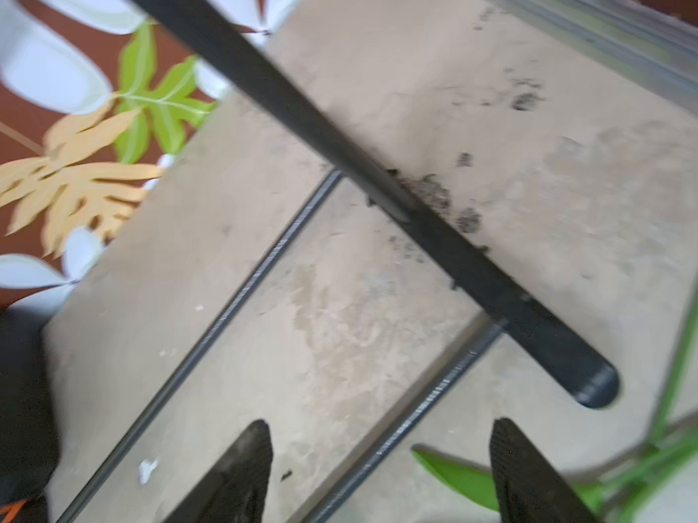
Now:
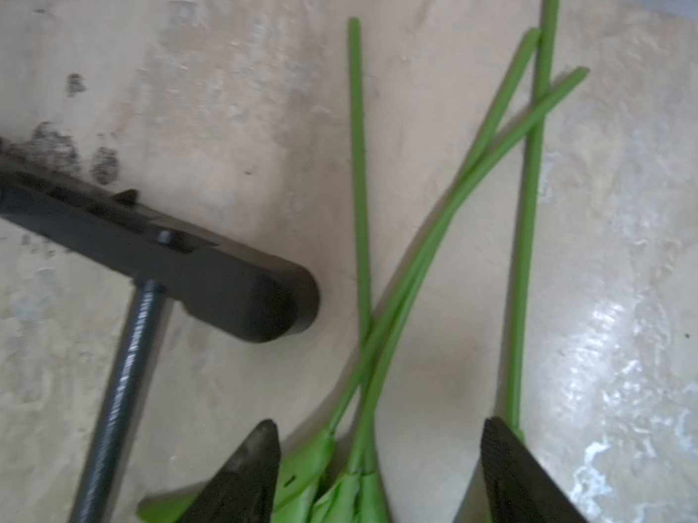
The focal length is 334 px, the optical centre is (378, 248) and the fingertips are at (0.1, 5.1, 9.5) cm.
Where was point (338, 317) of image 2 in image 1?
[628, 413]
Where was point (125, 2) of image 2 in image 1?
[524, 123]
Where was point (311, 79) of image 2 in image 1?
[668, 237]
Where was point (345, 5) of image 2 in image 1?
out of view
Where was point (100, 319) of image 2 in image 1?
[428, 314]
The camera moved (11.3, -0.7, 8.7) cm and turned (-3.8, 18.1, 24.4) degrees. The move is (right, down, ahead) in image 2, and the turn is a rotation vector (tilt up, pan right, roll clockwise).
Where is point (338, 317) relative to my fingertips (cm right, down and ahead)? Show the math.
In image 1: (628, 413)
Lens distortion: small
Without the rotation = (628, 413) rotated by (3.8, -18.1, -24.4) degrees = (521, 286)
Shift in x = 521 − 338 = 183 px
Pixels from centre = 521 − 378 = 143 px
Depth = (focal length × move right − pixels from centre × move ahead) ÷ shift = (334 × 11.3 − 143 × 8.7) ÷ 183 = (3774.2 − 1244.1) ÷ 183 = 2530.1 ÷ 183 = 13.8 cm
Right of the camera ≈ -1.6 cm
Down from the camera ≈ 2.7 cm
From the fingertips = (right, down, depth) − fingertips = (-1.6, 2.7, 13.8) − (0.1, 5.1, 9.5) = (-1.7, -2.4, 4.3) cm
Is that point where the fingertips would close? no
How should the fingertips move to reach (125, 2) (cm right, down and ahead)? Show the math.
In image 1: (524, 123)
Lens distortion: small
Without the rotation = (524, 123) rotated by (3.8, -18.1, -24.4) degrees = (350, 79)
Shift in x = 350 − 125 = 225 px
Pixels from centre = 350 − 378 = -28 px
Depth = (focal length × move right − pixels from centre × move ahead) ÷ shift = (334 × 11.3 − (-28) × 8.7) ÷ 225 = (3774.2 − (-243.6)) ÷ 225 = 4017.8 ÷ 225 = 17.9 cm
Right of the camera ≈ -13.6 cm
Down from the camera ≈ -12.3 cm
From the fingertips = (right, down, depth) − fingertips = (-13.6, -12.3, 17.9) − (0.1, 5.1, 9.5) = (-13.7, -17.4, 8.4) cm
Is that point where the fingertips would close? no
